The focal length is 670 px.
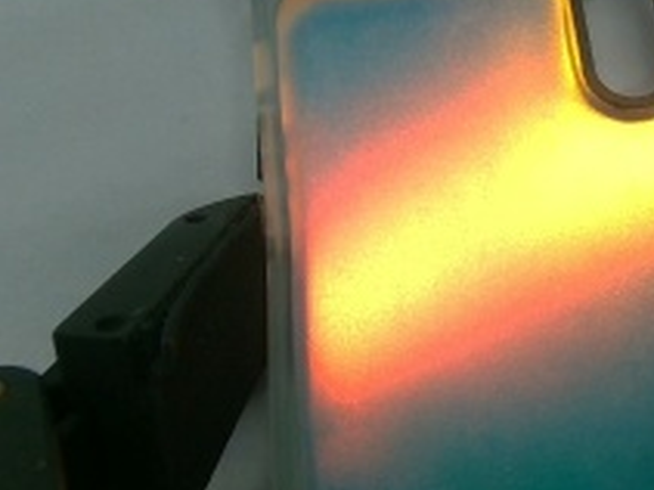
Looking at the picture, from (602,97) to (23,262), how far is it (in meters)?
0.090

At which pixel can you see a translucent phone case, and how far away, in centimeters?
(497, 274), 8.2 centimeters

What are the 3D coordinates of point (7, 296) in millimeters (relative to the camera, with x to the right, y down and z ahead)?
(-47, 8, 112)

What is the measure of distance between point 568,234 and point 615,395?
0.020 metres

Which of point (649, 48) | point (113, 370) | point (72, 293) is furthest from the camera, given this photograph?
point (72, 293)

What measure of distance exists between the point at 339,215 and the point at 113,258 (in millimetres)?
41

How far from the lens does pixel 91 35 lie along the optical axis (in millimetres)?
122

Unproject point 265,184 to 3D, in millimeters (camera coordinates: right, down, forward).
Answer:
(-8, -8, 92)

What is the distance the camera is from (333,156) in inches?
3.56

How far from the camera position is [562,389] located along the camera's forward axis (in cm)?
7.6

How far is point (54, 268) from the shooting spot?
11.2cm

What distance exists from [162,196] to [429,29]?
0.050 m

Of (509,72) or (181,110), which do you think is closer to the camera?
(509,72)

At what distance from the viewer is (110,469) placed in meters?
0.069

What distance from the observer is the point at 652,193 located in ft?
0.263

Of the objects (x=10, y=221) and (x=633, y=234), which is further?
(x=10, y=221)

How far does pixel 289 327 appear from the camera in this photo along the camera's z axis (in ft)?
0.279

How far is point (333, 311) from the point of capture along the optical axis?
85mm
